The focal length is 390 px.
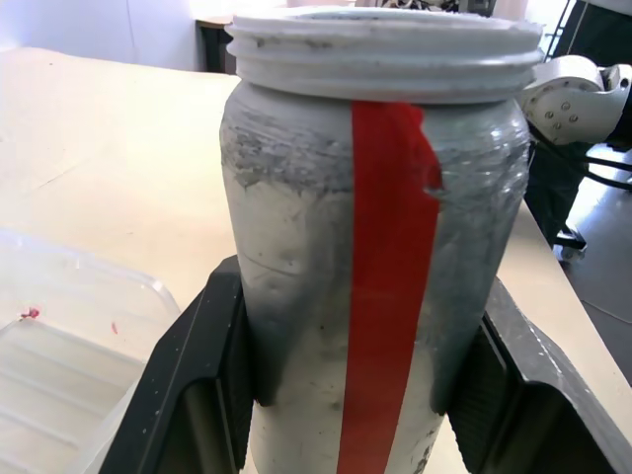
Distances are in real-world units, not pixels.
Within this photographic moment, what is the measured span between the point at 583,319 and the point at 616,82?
170 millimetres

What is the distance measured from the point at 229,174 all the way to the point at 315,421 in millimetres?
46

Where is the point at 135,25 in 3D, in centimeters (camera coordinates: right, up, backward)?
(-41.6, 49.7, -88.8)

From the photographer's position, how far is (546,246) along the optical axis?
27.8cm

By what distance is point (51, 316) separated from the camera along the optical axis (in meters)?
0.186

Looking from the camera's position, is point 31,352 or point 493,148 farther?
point 31,352

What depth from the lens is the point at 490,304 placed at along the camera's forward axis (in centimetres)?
6.8

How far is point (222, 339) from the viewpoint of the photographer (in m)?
0.062

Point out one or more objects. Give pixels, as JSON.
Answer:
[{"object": "clear box", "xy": [69, 365]}]

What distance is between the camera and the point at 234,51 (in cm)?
5.6

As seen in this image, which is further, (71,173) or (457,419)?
(71,173)

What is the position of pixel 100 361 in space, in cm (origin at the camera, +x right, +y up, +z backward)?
(-9.5, -5.4, -17.0)

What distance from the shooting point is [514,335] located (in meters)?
0.062

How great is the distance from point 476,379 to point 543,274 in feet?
0.739

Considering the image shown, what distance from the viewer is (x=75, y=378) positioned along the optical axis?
163 mm

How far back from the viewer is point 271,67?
0.053m

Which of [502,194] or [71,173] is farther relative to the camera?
[71,173]
